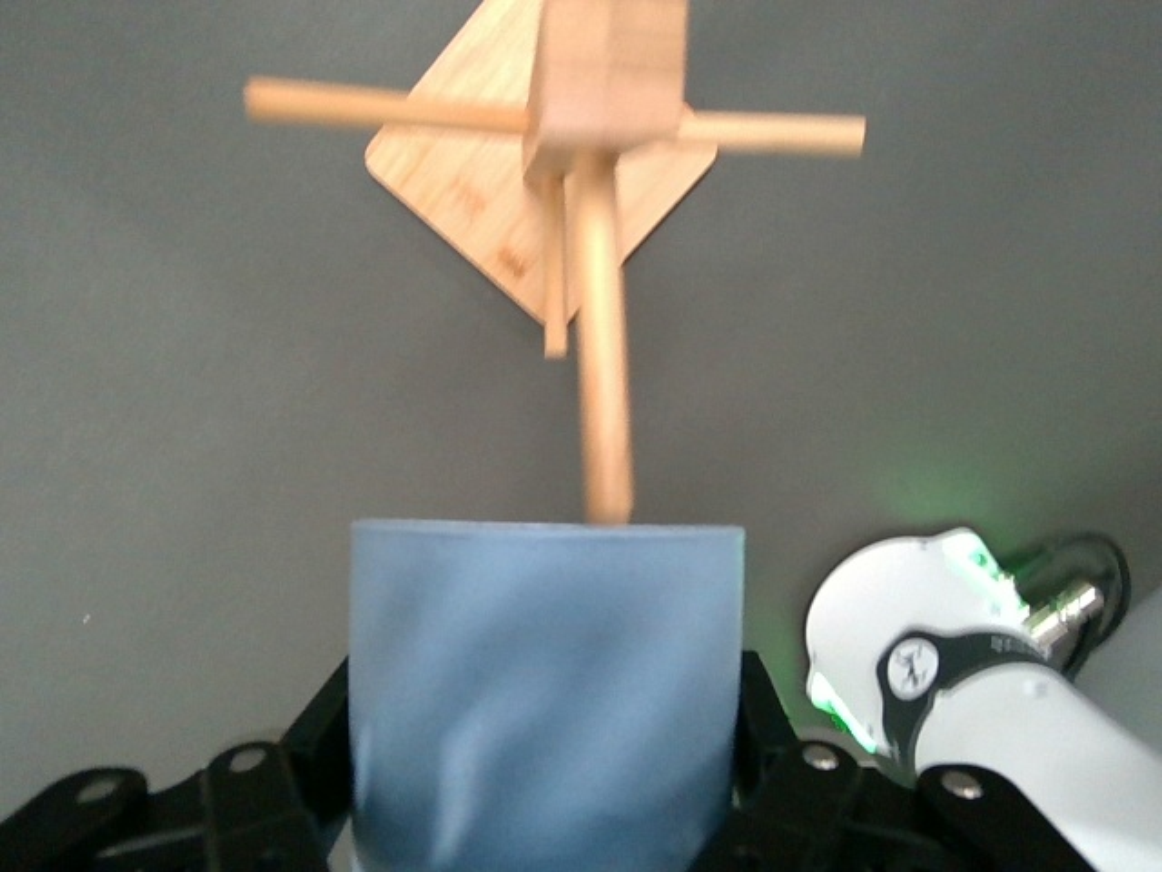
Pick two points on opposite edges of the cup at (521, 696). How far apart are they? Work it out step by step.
Actual size ≈ 6.5 cm
Endpoints: (349, 696), (738, 696)
Apparent size = 738 − 349 = 389 px
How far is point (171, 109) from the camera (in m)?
0.405
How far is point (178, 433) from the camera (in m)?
0.467
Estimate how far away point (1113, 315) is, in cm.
50.9
